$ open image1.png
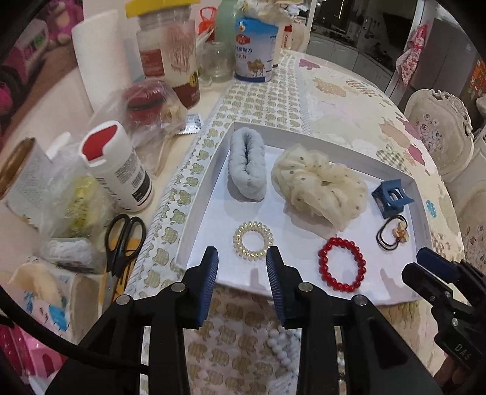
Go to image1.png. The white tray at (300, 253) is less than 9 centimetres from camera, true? no
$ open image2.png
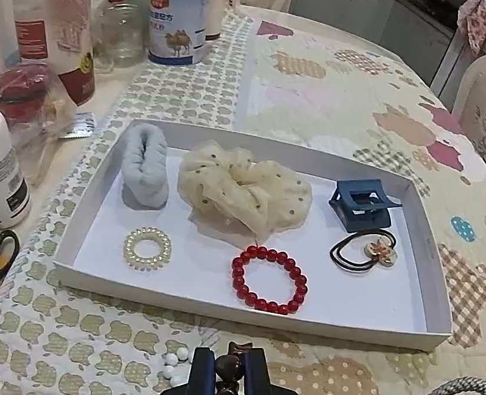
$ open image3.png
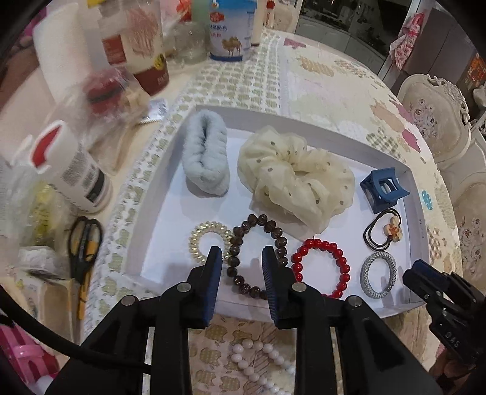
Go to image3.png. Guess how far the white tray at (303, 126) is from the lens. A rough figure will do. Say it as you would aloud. twenty-one centimetres
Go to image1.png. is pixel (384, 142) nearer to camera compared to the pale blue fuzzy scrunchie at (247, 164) no
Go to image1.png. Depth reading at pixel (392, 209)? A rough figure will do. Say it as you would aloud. twenty-one centimetres
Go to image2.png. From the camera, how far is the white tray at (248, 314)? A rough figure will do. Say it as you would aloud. twenty-five centimetres
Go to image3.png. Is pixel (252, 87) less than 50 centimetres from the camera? yes
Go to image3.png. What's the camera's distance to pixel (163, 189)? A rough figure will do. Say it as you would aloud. eighteen centimetres
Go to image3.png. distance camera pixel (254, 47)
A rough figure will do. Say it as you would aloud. thirty-nine centimetres
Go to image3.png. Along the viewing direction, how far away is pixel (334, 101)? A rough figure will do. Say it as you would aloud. thirty centimetres
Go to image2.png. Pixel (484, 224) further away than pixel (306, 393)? yes
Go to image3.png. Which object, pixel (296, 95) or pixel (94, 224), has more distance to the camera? pixel (296, 95)
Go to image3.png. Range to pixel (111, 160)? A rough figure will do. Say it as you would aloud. nineteen centimetres
